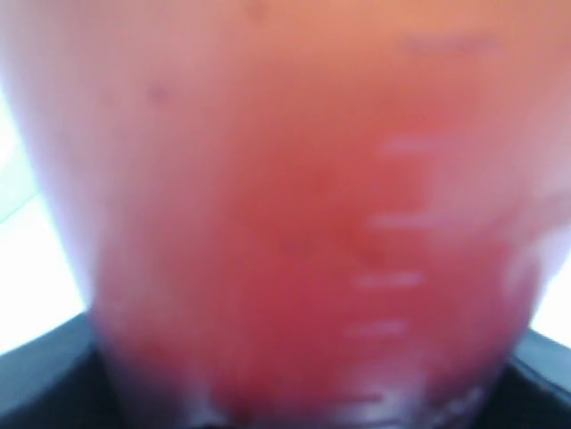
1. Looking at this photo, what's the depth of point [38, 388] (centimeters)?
6.5cm
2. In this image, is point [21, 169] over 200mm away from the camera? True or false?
true
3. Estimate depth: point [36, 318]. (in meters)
0.291m
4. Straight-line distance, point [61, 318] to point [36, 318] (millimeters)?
20mm
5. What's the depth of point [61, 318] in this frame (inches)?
11.3in
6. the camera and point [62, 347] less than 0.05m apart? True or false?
false
